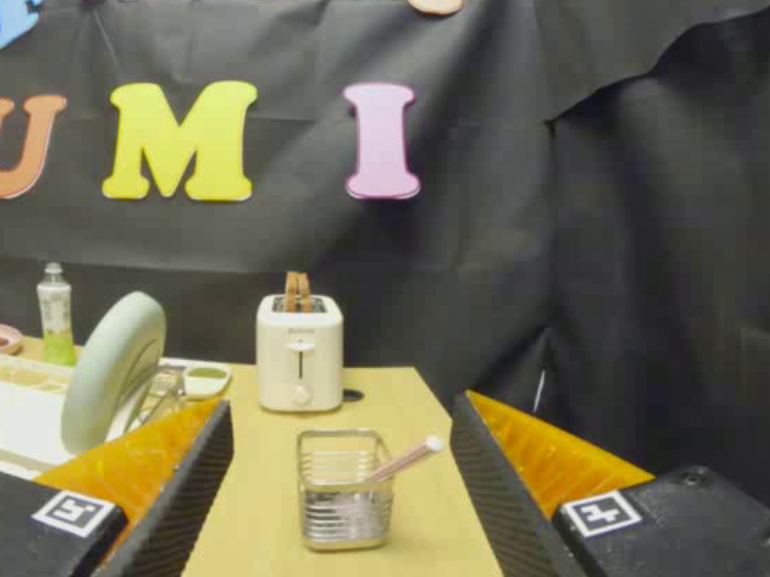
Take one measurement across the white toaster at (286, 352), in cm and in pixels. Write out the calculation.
Real size ≈ 11.4 cm
Opposite edges: (256, 352), (342, 352)
Size in pixels = 342 - 256 = 86 px
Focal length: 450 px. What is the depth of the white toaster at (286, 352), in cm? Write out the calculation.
Depth = focal length × real size / size in pixels = 450 × 11.4 / 86 = 59.7 cm
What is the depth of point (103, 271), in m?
0.850
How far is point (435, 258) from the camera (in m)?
0.939
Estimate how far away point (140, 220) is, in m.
0.865
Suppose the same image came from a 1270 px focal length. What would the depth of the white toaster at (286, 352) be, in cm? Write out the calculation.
Depth = focal length × real size / size in pixels = 1270 × 11.4 / 86 = 168.3 cm
